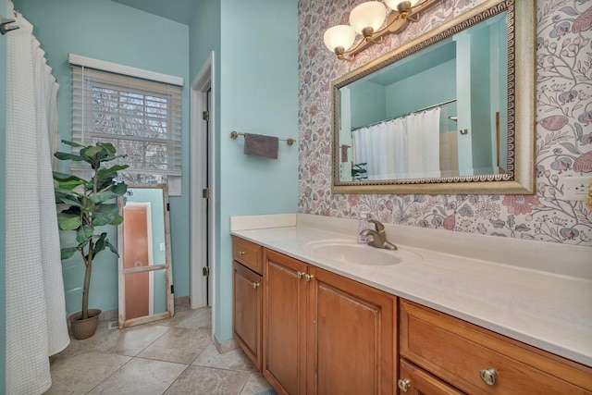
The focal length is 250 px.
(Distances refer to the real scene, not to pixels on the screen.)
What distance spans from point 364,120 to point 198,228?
1787 mm

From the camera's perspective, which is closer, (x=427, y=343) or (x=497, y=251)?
(x=427, y=343)

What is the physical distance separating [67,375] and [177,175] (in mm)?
1592

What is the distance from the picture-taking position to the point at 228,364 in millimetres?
1662

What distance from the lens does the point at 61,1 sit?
80.2 inches

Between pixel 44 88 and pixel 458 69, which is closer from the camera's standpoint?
pixel 458 69

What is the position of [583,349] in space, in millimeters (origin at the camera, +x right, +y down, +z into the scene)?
(494, 261, 438)

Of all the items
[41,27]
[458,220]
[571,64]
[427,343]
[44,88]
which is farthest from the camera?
[41,27]

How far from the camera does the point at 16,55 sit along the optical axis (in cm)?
128

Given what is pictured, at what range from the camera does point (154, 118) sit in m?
2.38

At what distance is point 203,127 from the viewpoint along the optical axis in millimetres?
2484

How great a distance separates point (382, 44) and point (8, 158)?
1.99 meters

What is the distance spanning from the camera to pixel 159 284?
229 cm

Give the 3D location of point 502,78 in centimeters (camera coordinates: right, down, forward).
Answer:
(79, -46, 97)

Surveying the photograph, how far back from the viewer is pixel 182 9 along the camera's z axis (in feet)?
7.55

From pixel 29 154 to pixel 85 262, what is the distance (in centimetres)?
105

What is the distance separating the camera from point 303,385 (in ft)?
3.60

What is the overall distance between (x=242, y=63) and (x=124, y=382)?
218 cm

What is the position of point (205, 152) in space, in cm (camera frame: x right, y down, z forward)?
(-89, -45, 252)

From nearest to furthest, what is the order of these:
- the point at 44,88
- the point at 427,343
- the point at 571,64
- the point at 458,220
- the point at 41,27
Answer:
the point at 427,343
the point at 571,64
the point at 458,220
the point at 44,88
the point at 41,27

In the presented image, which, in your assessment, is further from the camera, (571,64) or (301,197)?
(301,197)

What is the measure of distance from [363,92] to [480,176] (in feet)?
2.79

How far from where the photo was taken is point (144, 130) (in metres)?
2.33
